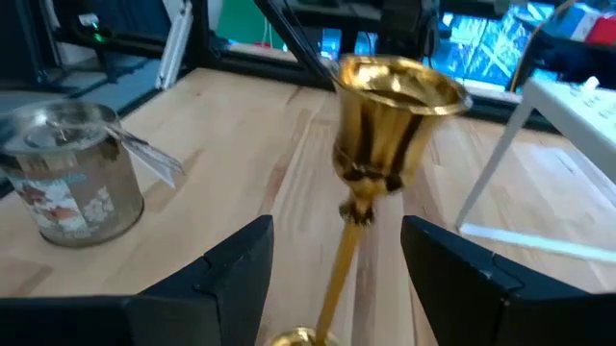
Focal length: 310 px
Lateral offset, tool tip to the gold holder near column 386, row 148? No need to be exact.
6 millimetres to the right
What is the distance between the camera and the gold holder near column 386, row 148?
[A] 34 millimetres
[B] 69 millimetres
[B] 69 millimetres
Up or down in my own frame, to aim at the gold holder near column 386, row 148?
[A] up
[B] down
[A] up
